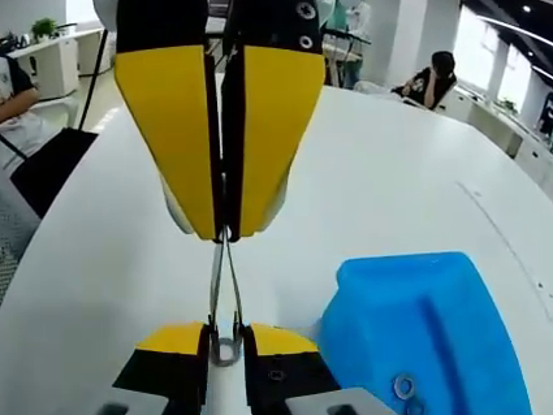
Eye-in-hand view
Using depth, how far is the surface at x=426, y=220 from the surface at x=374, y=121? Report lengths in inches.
12.3
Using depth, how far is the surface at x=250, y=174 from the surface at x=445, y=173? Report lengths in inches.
18.4
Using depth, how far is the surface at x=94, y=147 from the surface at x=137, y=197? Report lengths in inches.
5.1
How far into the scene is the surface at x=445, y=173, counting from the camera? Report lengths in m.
0.415
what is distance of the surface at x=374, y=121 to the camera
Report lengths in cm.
53.8
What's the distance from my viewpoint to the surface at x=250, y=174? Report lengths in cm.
6.5
